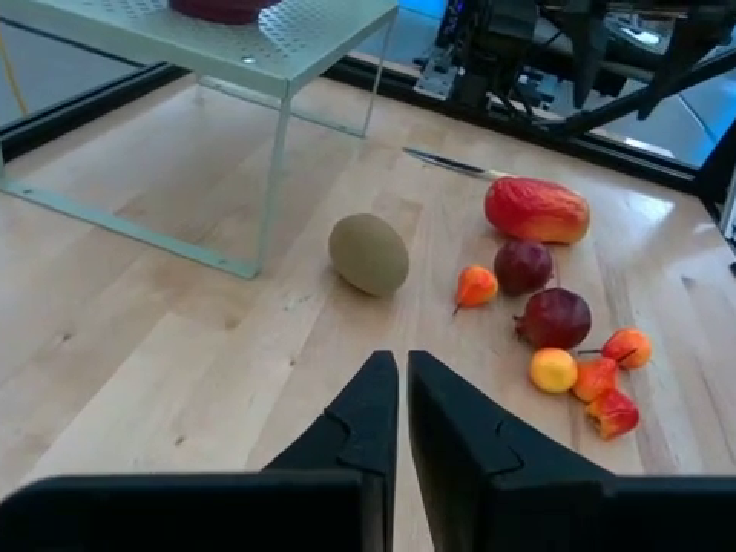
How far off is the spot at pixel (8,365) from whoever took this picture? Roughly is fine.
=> Roughly 27 cm
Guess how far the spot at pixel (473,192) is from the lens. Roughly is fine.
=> Roughly 57 cm
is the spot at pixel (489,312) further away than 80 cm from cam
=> No
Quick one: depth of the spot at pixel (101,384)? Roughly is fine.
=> Roughly 27 cm
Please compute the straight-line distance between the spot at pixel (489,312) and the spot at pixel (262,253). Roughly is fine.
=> Roughly 19 cm
